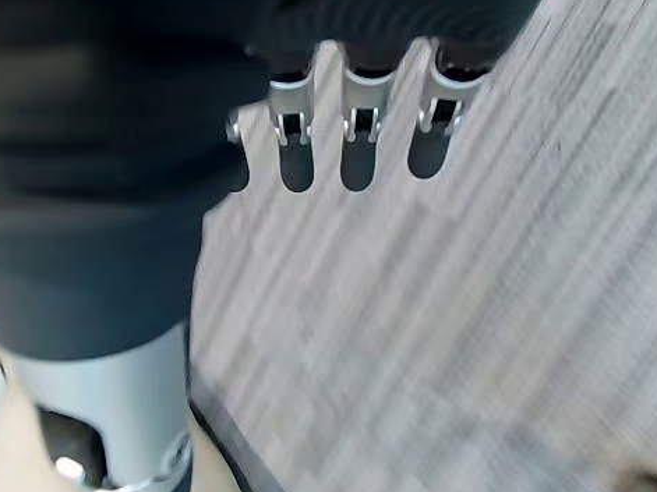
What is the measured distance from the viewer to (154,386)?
0.196 ft

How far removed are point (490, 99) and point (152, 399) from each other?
75.2cm

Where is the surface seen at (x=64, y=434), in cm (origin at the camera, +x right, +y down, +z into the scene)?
(-3.6, 2.6, 5.6)

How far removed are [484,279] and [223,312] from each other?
22.00 inches

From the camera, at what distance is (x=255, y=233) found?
3.182 feet

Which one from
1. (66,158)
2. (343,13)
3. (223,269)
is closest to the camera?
(66,158)

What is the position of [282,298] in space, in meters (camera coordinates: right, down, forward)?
(-0.093, 0.107, 0.884)

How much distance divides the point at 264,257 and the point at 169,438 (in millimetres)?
874

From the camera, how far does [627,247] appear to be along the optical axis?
580 mm

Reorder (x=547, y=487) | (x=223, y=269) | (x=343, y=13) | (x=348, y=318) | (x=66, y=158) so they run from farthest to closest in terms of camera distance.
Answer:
(x=223, y=269) → (x=348, y=318) → (x=547, y=487) → (x=343, y=13) → (x=66, y=158)

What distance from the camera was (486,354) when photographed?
2.108 ft

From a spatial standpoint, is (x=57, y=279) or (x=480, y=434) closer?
(x=57, y=279)

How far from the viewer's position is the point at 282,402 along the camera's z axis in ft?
2.719

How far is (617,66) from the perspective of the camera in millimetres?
632

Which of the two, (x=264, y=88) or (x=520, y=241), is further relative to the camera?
(x=520, y=241)

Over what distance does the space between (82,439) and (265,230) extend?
905 millimetres

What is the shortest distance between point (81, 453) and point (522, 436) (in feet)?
2.116

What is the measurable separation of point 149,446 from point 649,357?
62.2 centimetres

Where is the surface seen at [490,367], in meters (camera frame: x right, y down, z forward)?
(0.222, 0.169, 0.637)

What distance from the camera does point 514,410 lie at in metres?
0.608

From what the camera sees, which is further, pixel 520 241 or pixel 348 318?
pixel 348 318

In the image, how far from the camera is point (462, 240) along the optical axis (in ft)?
2.290

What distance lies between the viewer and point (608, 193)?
0.603 metres
